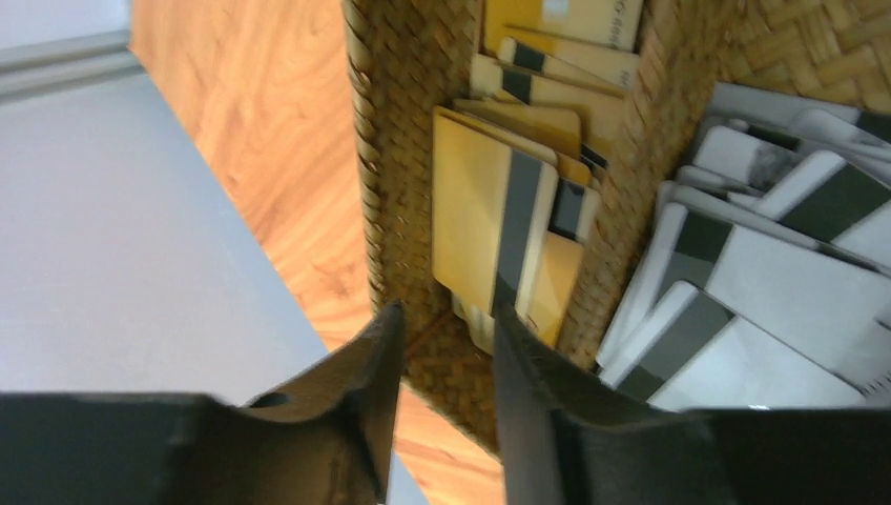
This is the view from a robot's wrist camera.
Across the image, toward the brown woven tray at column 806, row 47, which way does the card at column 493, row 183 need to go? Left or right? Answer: Right
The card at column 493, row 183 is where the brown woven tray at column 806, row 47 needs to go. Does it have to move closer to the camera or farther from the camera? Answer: Farther
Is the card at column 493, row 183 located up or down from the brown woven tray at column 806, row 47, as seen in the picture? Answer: Down
